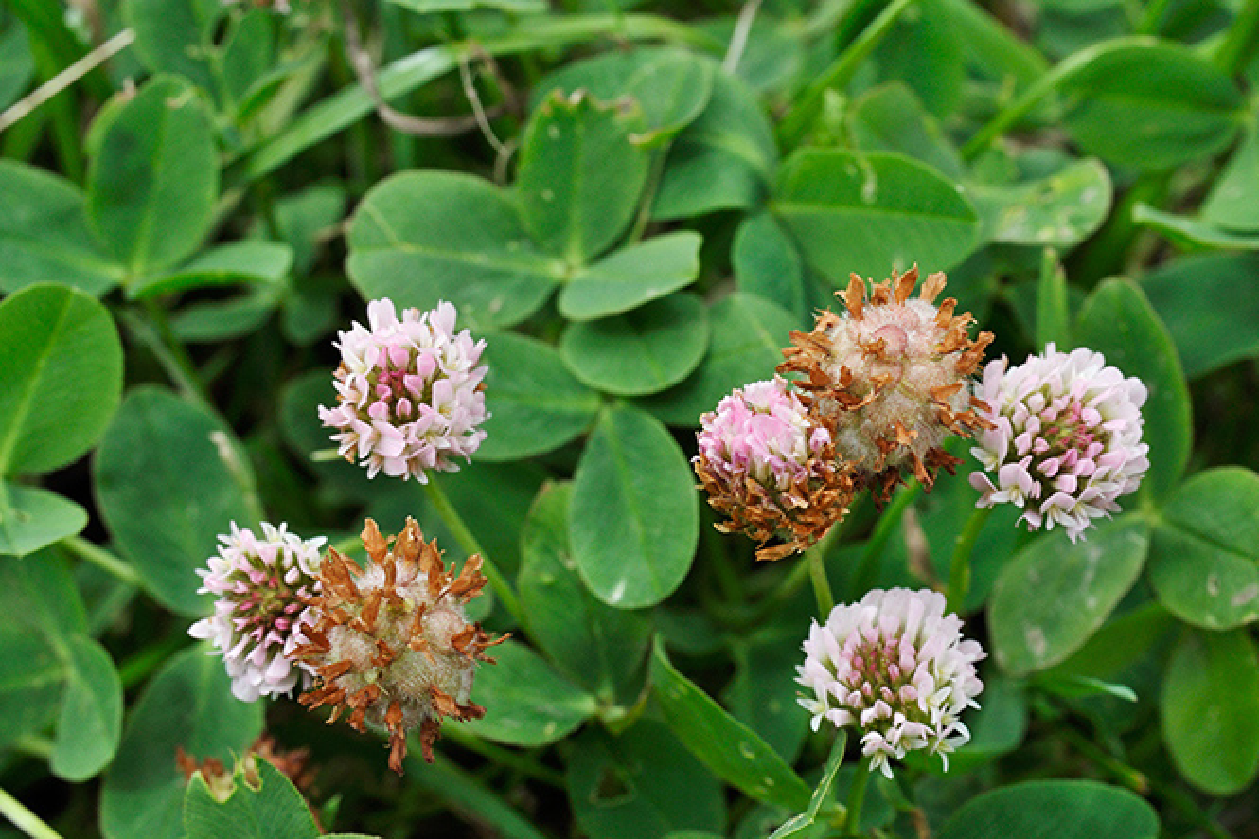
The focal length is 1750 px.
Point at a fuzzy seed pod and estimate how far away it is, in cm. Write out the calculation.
Location: (394, 639)
Edges: (398, 771), (406, 521)
Size in the image = √((406 − 398)² + (771 − 521)²) = 250 px
Real size ≈ 1.8 cm
Distance = focal length × real size ÷ size in the image = 1750 × 1.8 ÷ 250 = 12.6 cm
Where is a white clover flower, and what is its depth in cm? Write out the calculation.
Location: (1059, 438)
Edges: (1047, 529), (1070, 351)
Size in the image = √((1070 − 1047)² + (529 − 351)²) = 179 px
Real size ≈ 1.3 cm
Distance = focal length × real size ÷ size in the image = 1750 × 1.3 ÷ 179 = 12.7 cm
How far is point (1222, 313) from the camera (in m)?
0.175
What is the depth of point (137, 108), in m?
0.167
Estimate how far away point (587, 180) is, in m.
0.162
